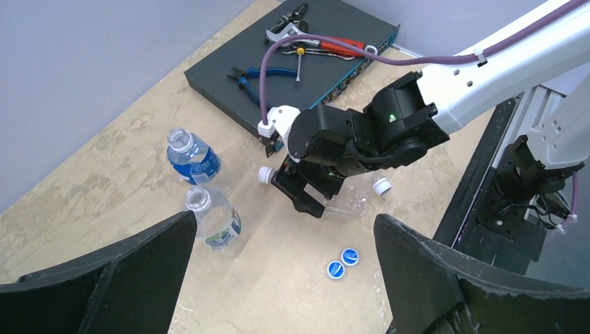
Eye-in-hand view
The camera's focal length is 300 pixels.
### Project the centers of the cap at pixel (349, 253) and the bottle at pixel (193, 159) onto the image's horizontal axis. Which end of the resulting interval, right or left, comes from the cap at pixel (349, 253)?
Right.

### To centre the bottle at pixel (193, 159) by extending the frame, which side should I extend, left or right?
Left.

